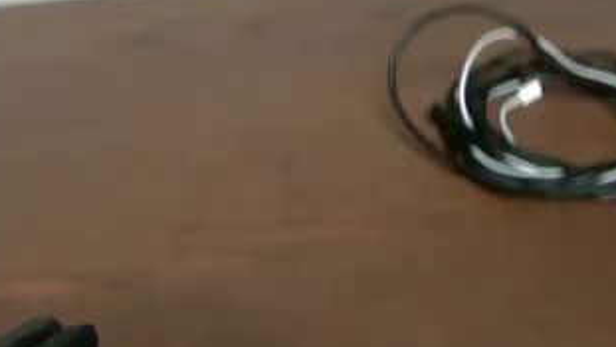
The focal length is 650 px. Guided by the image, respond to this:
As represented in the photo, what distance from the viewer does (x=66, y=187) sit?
1.257 feet

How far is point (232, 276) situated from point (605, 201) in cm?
20.2

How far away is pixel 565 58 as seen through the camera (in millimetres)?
414

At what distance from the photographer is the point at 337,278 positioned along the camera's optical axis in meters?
0.316

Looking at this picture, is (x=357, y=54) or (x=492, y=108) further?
(x=357, y=54)

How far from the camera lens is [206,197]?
36.8cm

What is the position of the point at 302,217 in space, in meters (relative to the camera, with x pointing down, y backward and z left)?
(0.023, -0.351, 0.002)

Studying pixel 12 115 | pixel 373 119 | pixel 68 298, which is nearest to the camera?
pixel 68 298

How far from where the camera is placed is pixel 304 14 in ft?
1.755

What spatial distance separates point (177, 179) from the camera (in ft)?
1.254

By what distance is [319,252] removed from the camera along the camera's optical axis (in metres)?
0.329

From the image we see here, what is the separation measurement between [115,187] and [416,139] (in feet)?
0.581

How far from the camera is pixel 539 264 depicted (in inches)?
12.22

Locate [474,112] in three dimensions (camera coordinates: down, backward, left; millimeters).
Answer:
(-37, -379, -101)

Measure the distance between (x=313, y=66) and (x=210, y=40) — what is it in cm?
9.2

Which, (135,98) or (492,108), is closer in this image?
(492,108)

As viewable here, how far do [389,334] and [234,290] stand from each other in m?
0.077

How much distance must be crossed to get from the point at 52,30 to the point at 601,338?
46.4cm

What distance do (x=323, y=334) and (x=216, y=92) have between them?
21.5cm

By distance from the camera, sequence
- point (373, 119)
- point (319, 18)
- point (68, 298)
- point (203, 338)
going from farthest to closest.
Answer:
point (319, 18) > point (373, 119) > point (68, 298) > point (203, 338)

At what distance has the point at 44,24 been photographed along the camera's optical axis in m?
0.546

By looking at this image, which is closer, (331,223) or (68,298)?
(68,298)

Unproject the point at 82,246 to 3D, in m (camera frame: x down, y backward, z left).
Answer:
(0.036, -0.346, 0.113)
